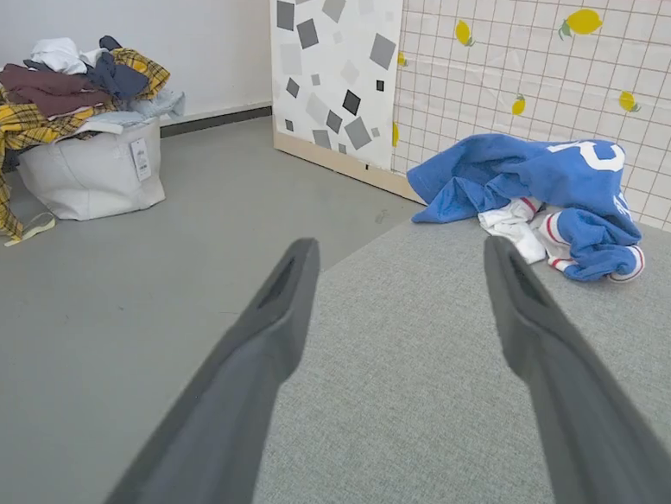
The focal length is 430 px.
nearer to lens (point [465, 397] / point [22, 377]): point [465, 397]
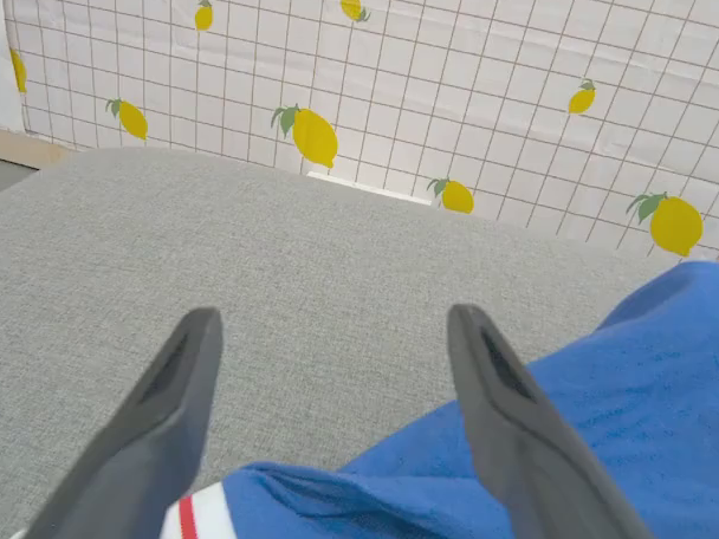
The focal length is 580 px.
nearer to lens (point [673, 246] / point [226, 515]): point [226, 515]
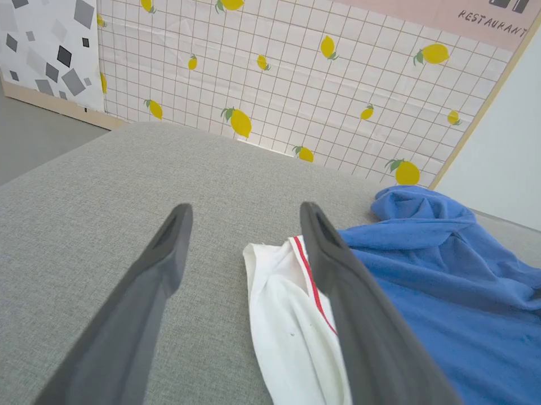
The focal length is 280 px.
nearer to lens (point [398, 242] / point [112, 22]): point [398, 242]
